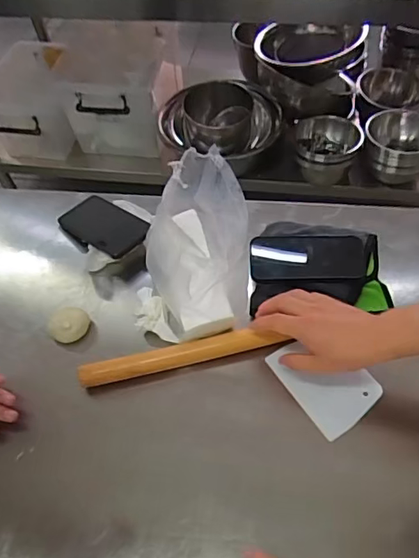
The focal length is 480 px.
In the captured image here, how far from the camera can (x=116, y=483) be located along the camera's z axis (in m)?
0.521

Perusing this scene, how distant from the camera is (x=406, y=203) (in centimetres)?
161.5

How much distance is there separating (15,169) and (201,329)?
57.68 inches

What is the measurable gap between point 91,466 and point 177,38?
1644mm

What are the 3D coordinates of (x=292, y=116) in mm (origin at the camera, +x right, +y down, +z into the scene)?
(288, -546, 1699)

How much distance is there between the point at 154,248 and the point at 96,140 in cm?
124.4

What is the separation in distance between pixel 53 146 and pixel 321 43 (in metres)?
0.956

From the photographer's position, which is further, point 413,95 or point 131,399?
point 413,95

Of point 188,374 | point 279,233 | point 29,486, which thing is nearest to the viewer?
point 29,486

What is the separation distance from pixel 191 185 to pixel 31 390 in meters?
0.351

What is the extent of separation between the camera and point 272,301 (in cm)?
56.5

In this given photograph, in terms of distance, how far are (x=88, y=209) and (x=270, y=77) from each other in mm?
1063

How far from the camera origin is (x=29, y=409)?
0.607 metres

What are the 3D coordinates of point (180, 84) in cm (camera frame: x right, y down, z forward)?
(-11.2, -77.2, 206.0)

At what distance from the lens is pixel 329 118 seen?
1.580 meters

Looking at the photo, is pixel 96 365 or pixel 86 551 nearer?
pixel 86 551

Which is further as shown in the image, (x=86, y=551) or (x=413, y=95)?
(x=413, y=95)

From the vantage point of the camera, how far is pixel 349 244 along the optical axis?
0.662m

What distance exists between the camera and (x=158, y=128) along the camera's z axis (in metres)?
1.669

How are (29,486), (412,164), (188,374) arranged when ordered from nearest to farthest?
(29,486)
(188,374)
(412,164)

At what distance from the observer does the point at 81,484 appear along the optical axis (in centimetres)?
52.5

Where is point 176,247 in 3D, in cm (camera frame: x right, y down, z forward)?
(-3.7, -3.3, 57.3)

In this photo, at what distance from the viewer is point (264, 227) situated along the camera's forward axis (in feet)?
2.415
